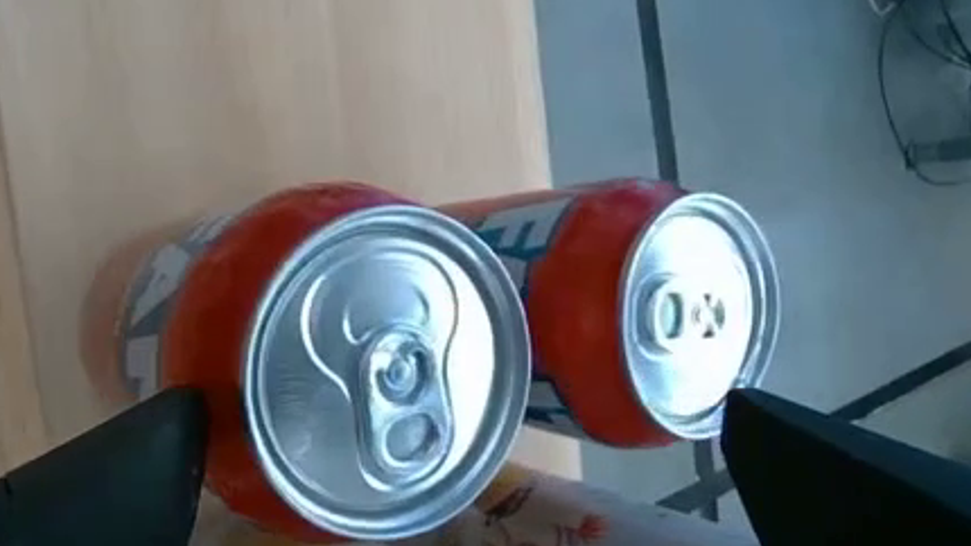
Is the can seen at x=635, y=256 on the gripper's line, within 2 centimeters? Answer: Nope
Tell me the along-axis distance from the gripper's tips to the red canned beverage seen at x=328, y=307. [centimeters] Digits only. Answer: 0.8
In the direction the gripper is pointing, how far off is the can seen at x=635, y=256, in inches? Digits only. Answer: 1.9
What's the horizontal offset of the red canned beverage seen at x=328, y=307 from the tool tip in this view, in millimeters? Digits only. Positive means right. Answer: -24
